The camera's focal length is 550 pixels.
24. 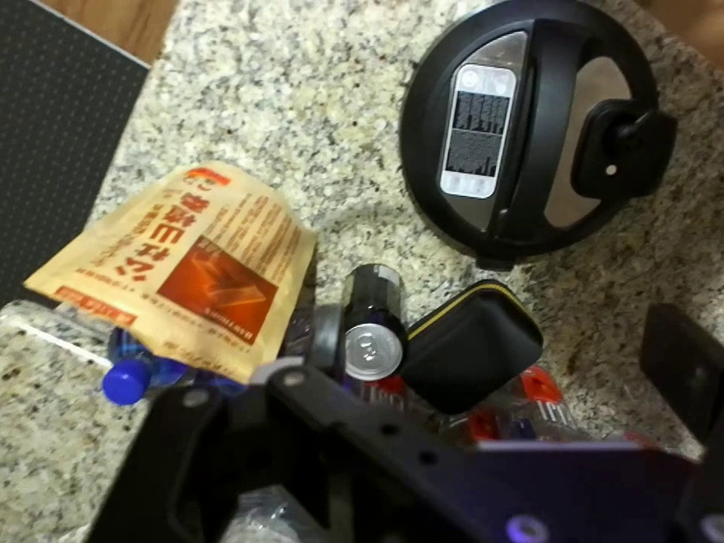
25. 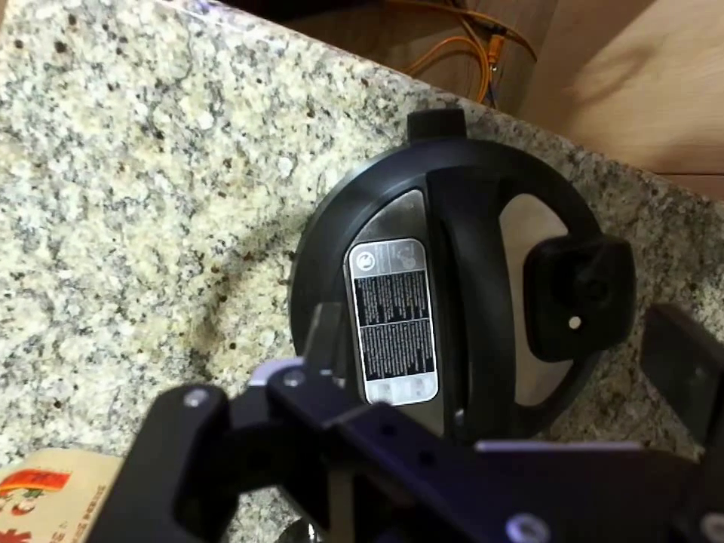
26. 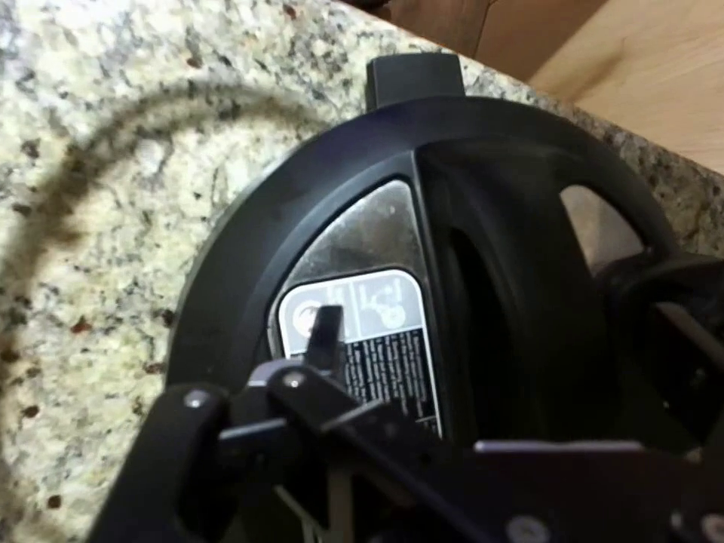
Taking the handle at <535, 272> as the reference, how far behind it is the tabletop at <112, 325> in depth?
4.1 cm
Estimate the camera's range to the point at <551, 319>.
16.1 cm
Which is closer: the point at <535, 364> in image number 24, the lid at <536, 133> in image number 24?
the lid at <536, 133> in image number 24
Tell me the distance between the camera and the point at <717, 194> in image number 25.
53.5 cm
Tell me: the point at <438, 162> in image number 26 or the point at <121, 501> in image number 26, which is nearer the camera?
the point at <121, 501> in image number 26
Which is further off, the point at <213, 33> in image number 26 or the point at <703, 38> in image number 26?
the point at <703, 38> in image number 26
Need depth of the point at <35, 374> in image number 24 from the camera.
50.4 cm
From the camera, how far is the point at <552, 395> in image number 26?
15.9 cm
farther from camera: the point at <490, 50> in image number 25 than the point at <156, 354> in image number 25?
yes
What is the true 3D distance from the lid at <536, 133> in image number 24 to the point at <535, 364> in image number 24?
27.9 cm
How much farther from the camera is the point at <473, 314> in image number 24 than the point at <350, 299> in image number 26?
36.8 cm
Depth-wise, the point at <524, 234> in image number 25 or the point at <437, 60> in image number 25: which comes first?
the point at <524, 234> in image number 25
